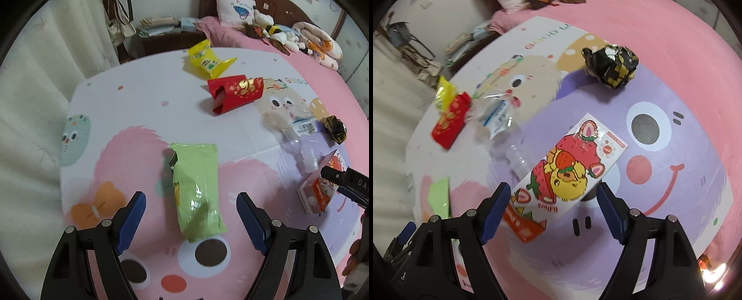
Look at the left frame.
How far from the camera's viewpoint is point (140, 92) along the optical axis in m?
0.24

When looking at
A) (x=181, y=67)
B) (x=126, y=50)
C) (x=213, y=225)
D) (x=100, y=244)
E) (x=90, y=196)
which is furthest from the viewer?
(x=126, y=50)

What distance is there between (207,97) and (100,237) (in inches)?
9.59

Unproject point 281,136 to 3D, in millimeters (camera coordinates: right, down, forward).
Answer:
(151, -34, 197)

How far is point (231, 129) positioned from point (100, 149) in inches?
8.42

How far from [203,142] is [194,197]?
83 mm

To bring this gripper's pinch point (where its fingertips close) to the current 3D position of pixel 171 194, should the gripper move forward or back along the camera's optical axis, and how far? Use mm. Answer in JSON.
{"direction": "forward", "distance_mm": 42}

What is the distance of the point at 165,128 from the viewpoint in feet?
0.69

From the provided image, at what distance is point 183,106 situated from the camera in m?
0.23

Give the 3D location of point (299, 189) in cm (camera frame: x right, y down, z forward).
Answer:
(16.4, 4.8, 16.3)

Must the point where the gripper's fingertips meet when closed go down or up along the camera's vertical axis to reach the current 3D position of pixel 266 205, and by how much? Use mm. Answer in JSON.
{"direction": "down", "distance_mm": 29}

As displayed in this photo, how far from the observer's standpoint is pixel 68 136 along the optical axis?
21.3cm

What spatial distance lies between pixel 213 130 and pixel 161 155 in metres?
0.08

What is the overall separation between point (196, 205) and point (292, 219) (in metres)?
0.14

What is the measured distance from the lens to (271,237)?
0.06m

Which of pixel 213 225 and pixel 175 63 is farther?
pixel 175 63

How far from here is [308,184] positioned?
0.500 feet

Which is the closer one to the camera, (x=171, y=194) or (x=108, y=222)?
(x=108, y=222)

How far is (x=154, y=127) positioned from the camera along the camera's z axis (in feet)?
0.69

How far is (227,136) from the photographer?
0.656 ft

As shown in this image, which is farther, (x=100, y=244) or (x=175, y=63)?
(x=175, y=63)

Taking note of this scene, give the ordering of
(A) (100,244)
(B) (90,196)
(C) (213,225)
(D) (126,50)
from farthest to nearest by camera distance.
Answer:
(D) (126,50), (B) (90,196), (C) (213,225), (A) (100,244)

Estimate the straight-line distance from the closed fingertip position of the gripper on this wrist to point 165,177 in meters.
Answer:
0.06

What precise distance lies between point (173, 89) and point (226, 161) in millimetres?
165

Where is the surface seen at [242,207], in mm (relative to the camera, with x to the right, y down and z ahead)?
(40, 38, 98)

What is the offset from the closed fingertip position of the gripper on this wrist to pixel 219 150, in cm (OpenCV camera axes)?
(4.0, -4.3, 6.1)

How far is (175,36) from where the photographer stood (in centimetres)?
75.2
